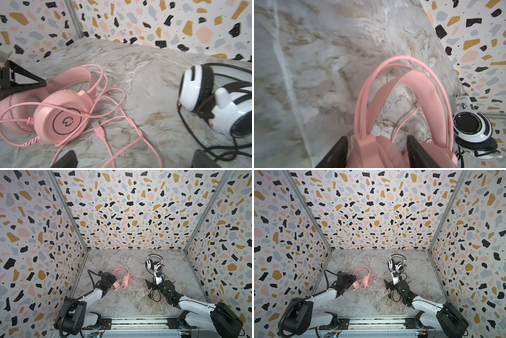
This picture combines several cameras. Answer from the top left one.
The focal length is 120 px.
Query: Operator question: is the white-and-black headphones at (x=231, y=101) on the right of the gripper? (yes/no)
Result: Yes
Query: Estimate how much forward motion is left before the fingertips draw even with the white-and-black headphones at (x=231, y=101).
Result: 9.7 cm
